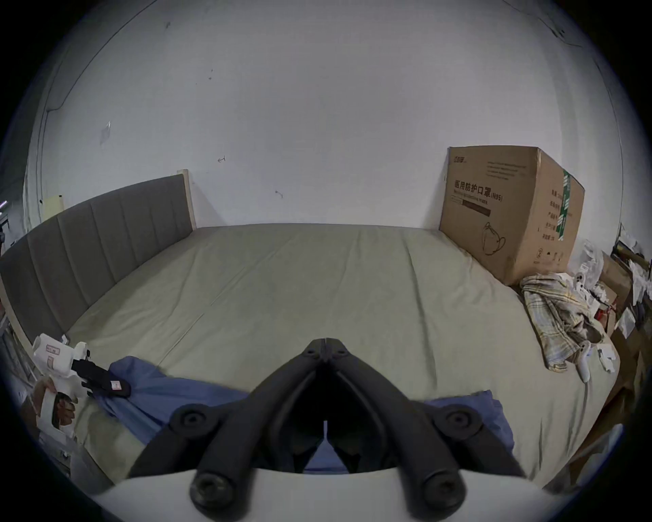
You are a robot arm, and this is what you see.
Q1. Checking: how far is the spot at (435, 377) from the spot at (306, 224)? I need it in m. A rough figure will do.
A1. 0.89 metres

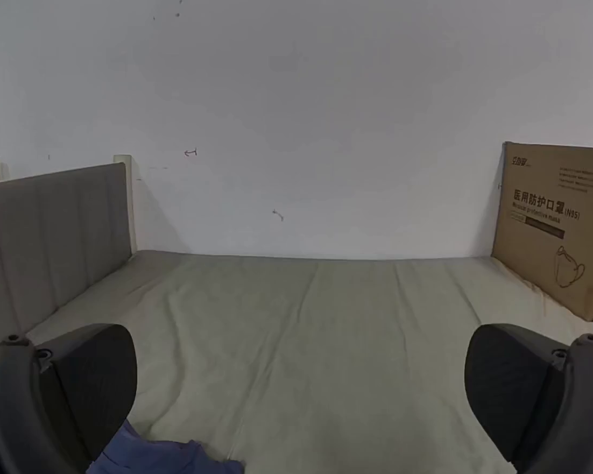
Q2. Checking: how far is the spot at (93, 174) from the spot at (213, 343)? I need it in m. A rough figure will do.
A2. 0.65 metres

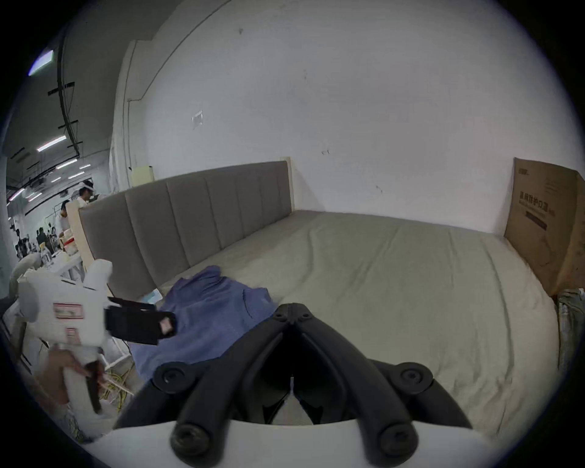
Q3. Checking: how far is the spot at (277, 138) from the spot at (363, 90)? I need it in m. A rough figure will do.
A3. 0.66 metres

